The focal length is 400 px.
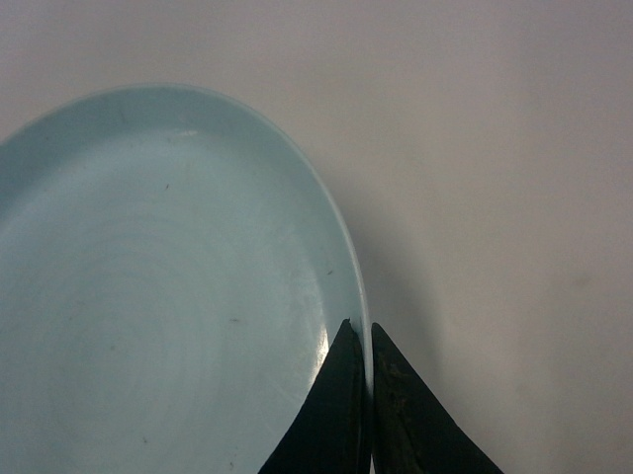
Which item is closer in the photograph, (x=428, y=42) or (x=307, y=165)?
(x=307, y=165)

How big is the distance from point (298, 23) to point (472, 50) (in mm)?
84

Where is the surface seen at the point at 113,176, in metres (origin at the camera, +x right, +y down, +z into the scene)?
(-0.077, -0.026, 0.147)

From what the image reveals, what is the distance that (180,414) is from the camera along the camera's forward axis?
114 mm

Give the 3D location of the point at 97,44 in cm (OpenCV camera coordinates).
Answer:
(-12.1, -10.9, 21.3)

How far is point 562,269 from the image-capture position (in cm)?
13.2

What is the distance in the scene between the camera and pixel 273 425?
0.106 m

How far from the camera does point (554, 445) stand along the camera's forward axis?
0.114m

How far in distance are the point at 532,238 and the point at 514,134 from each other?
44mm

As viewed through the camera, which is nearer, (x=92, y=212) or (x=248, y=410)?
(x=248, y=410)

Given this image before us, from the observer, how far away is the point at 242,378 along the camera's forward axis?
0.112 m

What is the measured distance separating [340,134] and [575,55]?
4.02 inches

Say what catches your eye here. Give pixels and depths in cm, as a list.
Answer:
- tray (169, 277): 12.7 cm

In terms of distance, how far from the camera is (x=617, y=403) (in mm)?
116

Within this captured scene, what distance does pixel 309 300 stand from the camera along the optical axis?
4.46 inches

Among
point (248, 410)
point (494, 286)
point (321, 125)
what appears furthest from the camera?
point (321, 125)

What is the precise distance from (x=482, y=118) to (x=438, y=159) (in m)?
0.026

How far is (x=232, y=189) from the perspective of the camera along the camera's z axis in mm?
130
